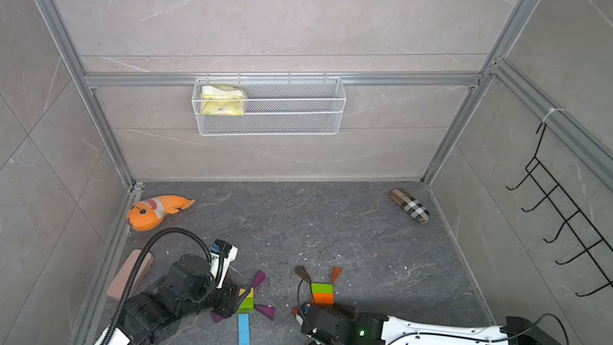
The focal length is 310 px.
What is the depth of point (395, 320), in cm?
55.2
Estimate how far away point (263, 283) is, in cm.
95.4
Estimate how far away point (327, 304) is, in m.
0.903
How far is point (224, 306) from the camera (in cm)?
62.6
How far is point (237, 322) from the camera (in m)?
0.866
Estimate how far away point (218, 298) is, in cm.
61.7
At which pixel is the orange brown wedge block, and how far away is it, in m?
(337, 271), 0.952 m
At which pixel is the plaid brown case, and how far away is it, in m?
(412, 206), 1.106 m
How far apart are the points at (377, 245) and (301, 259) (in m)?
0.263
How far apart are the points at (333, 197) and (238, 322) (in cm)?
58.2
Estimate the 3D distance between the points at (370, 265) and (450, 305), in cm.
24.1
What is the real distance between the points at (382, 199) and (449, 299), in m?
0.404
